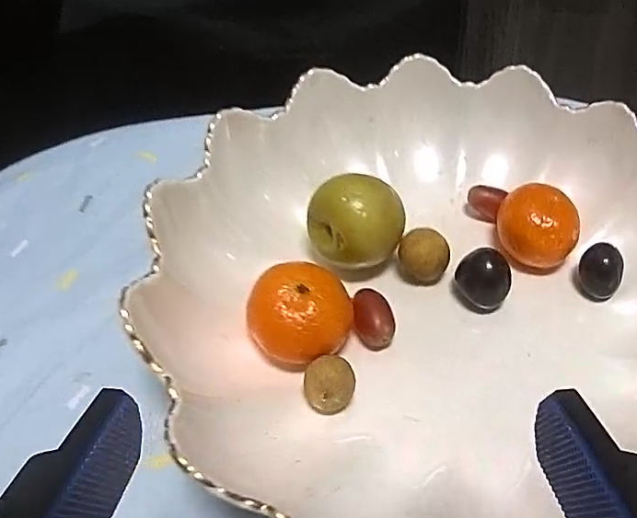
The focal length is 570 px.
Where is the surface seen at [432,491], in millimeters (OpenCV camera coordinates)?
(44, 91, 206)

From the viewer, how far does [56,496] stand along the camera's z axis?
0.076 metres

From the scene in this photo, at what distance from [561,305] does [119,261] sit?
0.784 ft

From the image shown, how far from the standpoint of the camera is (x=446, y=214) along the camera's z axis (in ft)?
1.026

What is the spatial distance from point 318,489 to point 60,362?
0.482 ft

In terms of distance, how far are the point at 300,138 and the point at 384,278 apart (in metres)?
0.088

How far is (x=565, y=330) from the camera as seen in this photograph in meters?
0.259

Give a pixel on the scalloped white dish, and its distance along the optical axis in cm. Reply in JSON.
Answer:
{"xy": [435, 472], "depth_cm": 21.4}

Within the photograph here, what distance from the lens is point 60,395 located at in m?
0.249

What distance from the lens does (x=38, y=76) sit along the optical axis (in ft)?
1.608

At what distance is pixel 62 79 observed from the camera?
1.633ft

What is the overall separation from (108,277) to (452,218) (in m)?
0.194

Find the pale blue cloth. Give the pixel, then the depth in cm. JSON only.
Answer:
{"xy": [3, 279], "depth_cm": 29.9}

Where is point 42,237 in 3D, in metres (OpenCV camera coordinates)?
(-0.169, -0.012, 0.321)

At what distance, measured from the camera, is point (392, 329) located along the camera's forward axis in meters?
0.253

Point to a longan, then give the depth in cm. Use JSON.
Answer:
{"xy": [328, 384], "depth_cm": 23.0}

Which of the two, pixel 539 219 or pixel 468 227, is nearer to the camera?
pixel 539 219

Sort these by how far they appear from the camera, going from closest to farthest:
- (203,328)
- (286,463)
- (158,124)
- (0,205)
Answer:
(286,463)
(203,328)
(0,205)
(158,124)

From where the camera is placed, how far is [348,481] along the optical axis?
0.687 ft

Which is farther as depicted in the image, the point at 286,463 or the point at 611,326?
the point at 611,326

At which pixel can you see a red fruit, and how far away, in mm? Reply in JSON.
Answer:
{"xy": [372, 317], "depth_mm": 251}
